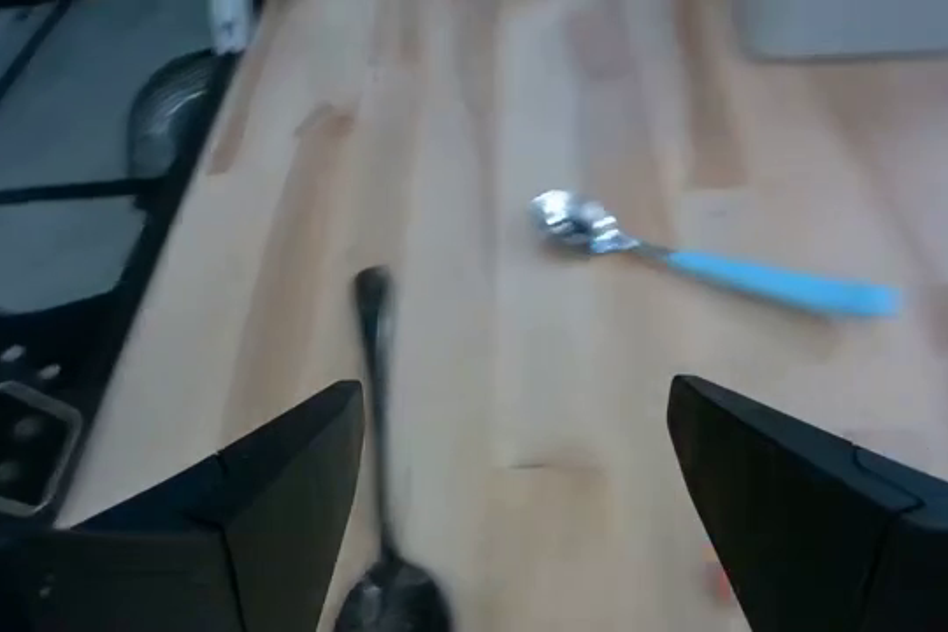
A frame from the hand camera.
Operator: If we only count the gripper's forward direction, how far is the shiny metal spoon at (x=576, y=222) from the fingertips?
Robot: Looks like 7.0 in.
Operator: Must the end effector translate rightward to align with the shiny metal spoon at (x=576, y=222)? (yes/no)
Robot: yes
